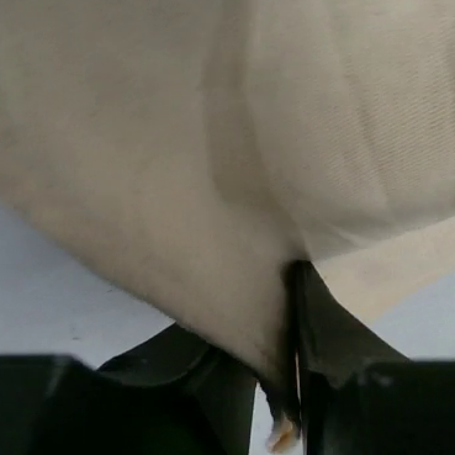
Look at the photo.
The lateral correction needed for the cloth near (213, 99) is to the left.
